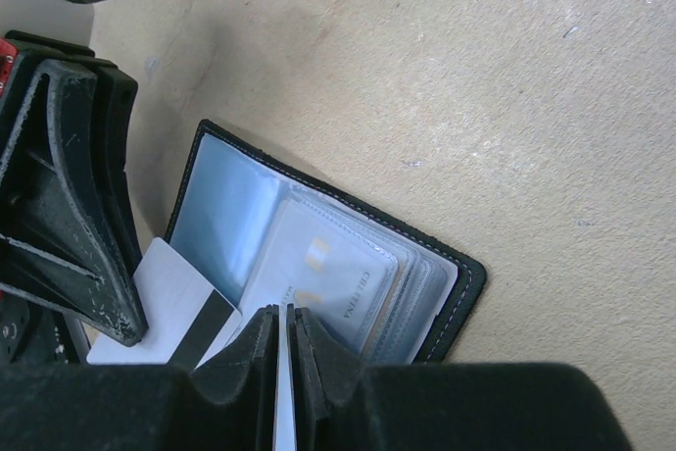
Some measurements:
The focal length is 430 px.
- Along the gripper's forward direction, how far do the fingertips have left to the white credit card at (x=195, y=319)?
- 2.8 cm
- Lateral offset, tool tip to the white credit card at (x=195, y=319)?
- left by 4.0 cm
